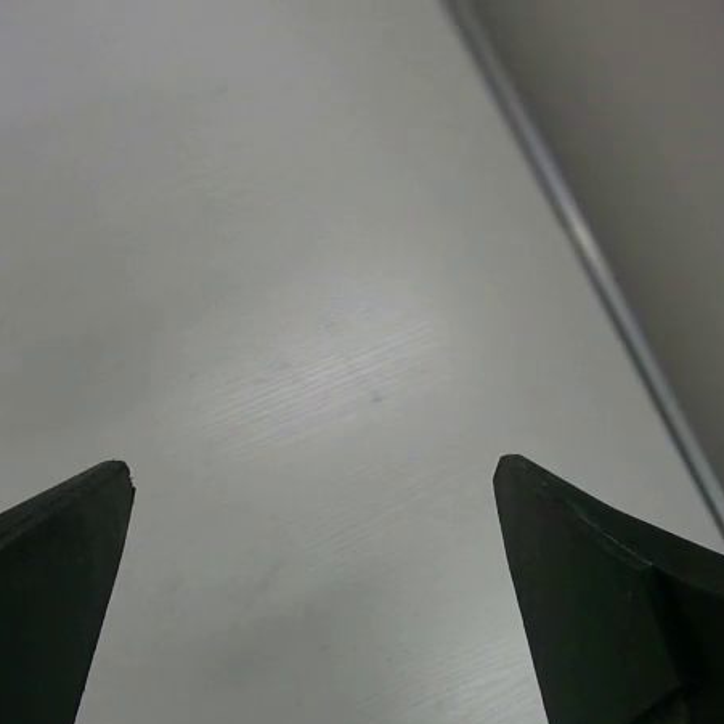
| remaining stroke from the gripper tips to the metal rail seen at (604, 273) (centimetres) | 29 |
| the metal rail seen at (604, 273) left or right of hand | right |
